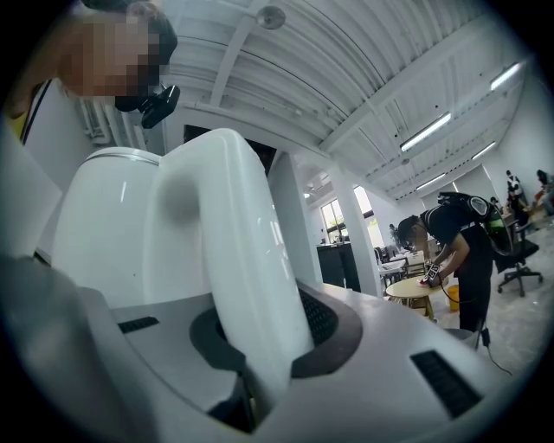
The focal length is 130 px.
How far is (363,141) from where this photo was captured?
197.0cm

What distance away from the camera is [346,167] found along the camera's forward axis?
2.484m

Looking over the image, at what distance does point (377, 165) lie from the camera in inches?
103.18

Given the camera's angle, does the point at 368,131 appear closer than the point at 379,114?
No

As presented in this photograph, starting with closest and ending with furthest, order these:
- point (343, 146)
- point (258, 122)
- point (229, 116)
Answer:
point (229, 116), point (258, 122), point (343, 146)

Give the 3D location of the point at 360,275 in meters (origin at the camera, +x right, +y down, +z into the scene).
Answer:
(1.198, 0.816, 1.626)

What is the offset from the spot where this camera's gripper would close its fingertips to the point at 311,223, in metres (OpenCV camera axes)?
(0.397, -0.002, 1.391)

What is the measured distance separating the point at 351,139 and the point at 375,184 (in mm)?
1996

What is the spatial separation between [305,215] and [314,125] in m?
1.416

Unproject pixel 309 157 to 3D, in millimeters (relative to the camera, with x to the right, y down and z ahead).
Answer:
(513, -1009, 1972)

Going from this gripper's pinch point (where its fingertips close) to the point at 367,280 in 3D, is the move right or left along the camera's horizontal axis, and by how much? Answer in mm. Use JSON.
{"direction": "right", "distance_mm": 1267}

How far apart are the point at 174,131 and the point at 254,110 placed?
104.2 centimetres

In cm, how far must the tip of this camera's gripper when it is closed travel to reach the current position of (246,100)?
193.7

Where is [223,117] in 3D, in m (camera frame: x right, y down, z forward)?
(-0.617, -1.169, 1.212)

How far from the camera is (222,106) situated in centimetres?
126.8

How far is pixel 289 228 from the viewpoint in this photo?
5.539ft

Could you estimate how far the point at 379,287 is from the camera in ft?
4.780

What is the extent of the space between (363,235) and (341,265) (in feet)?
1.727

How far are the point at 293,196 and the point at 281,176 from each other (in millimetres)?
485

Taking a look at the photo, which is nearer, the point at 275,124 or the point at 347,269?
the point at 275,124

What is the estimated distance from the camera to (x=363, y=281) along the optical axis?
1.570m

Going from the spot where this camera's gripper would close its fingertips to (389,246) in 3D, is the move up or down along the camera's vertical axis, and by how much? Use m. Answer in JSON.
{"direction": "down", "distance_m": 1.032}

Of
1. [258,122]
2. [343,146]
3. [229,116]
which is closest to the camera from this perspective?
[229,116]

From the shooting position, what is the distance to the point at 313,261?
4.301 ft

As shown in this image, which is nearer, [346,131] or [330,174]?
[346,131]

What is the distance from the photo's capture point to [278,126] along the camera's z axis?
61.61 inches

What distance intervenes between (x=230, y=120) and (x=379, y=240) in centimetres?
623.6
